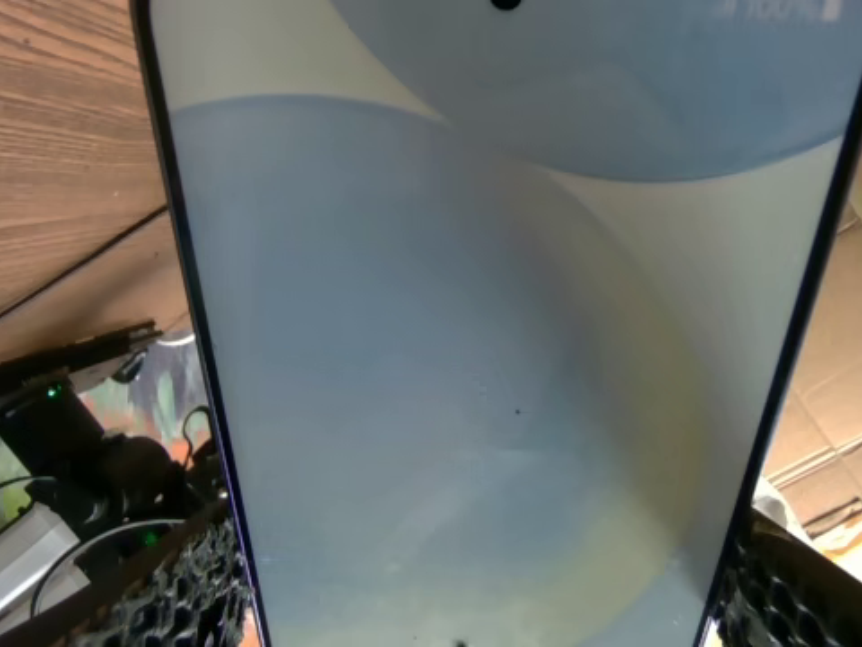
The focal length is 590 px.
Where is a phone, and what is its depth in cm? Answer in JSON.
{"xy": [510, 189], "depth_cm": 6.3}
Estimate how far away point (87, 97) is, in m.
0.279
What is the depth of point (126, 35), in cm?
26.3
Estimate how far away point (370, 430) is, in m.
0.075
